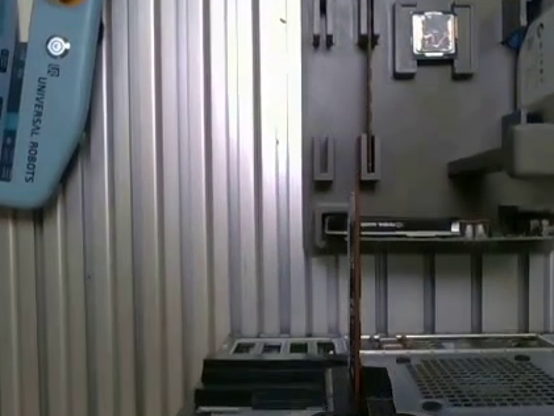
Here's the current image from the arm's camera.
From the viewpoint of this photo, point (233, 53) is 43 cm away.
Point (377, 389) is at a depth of 14 cm.
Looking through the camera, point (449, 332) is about 41 cm away.
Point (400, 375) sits 31 cm from the camera.
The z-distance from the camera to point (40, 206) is 41 cm.
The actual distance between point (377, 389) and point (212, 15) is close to 36 cm.
